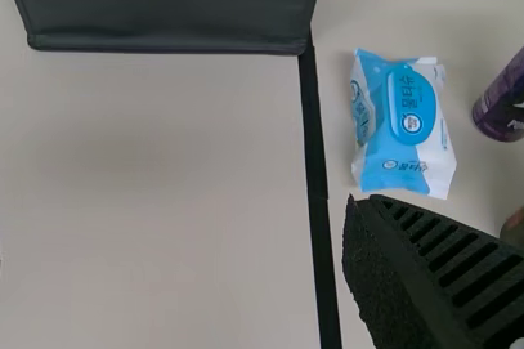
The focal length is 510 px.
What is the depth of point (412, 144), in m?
0.440
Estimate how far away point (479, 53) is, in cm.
55.1
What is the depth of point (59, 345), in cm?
41.5
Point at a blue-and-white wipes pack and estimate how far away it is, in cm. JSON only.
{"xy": [404, 152], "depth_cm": 44.0}
